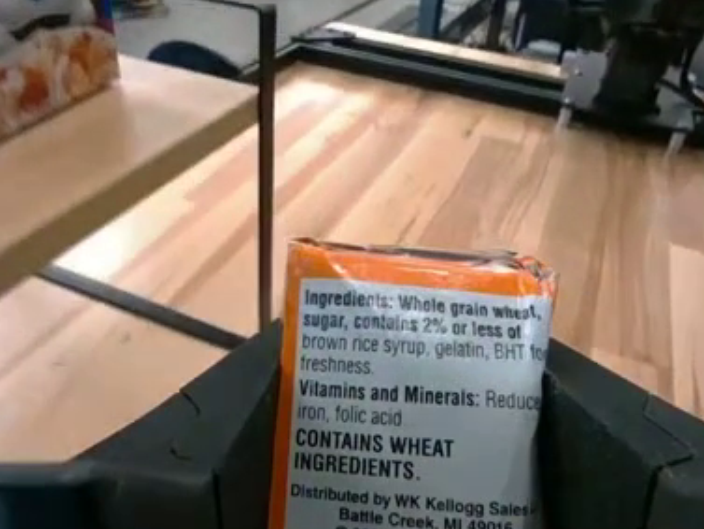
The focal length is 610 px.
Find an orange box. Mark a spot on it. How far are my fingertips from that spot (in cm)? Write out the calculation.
Where the fingertips would meet: at (403, 347), depth ≈ 11.0 cm
Orange box: at (415, 337), depth ≈ 8.2 cm
Ahead = object depth - fingertip depth = 8.2 - 11.0 = -2.8 cm
Right of the fingertips ≈ -0.1 cm
Down from the fingertips ≈ -0.6 cm
Distance = √(ahead² + right² + down²) = √((-2.8)² + (-0.1)² + (-0.6)²) = 2.9 cm
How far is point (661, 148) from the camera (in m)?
0.589
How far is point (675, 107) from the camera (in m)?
0.599
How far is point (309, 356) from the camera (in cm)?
8.3
